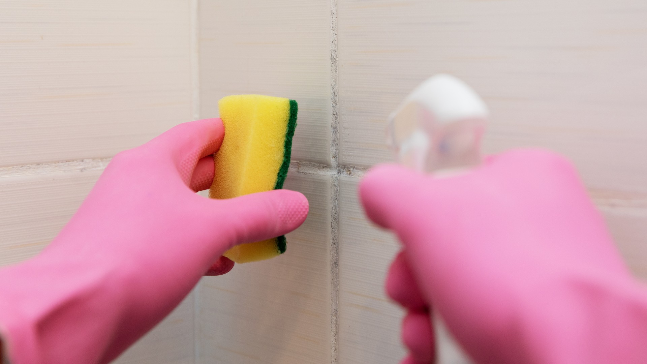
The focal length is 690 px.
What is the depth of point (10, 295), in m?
0.285
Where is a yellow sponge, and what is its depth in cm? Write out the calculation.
Position in the image: (254, 158)
Edges: (246, 262), (258, 94)
Apparent size = √((258 - 246)² + (262 - 94)²) = 168 px
True size ≈ 9.3 cm
Depth = focal length × true size / apparent size = 690 × 9.3 / 168 = 38.2 cm
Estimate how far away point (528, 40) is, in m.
0.334
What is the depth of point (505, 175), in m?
0.278
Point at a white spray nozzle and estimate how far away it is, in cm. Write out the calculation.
Position in the image: (438, 125)
Edges: (398, 158), (477, 95)
Apparent size = √((477 - 398)² + (158 - 95)²) = 101 px
True size ≈ 4.2 cm
Depth = focal length × true size / apparent size = 690 × 4.2 / 101 = 28.7 cm
